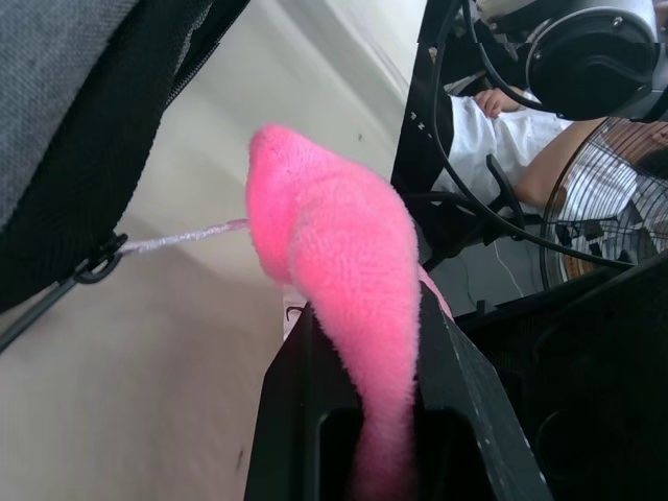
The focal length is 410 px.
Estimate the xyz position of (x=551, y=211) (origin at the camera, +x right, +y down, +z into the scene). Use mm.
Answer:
(584, -101, 1103)

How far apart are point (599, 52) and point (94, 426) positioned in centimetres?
30.6

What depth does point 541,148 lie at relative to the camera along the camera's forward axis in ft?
3.709

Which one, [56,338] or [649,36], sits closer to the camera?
[56,338]

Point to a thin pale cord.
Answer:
(177, 241)

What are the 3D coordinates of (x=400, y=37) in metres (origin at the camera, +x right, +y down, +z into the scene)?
(0.066, -0.215, 0.414)

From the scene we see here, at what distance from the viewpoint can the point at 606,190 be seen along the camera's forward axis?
108.2cm

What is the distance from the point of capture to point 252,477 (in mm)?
53

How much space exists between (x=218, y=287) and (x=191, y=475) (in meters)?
0.060

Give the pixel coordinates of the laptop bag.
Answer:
(63, 125)

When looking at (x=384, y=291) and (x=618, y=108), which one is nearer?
(x=384, y=291)

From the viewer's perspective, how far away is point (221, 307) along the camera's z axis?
0.477 feet

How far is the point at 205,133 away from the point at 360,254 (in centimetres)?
12.9

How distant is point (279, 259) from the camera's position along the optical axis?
0.236 ft

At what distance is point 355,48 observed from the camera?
1.038 feet

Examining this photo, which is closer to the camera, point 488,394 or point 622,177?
point 488,394

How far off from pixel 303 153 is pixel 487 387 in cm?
5.2

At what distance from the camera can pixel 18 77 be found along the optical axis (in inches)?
2.69

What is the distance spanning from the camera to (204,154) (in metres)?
0.164
